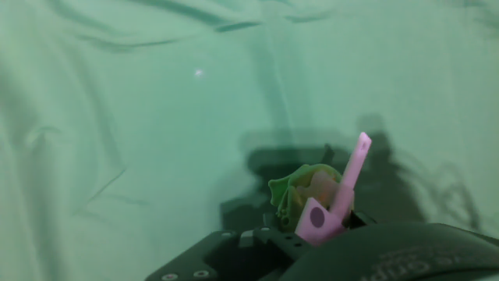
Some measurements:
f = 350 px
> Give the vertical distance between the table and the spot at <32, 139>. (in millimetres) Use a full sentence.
The spot at <32, 139> is 0 mm above the table.
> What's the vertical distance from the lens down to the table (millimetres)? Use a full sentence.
The camera is 339 mm above the table.
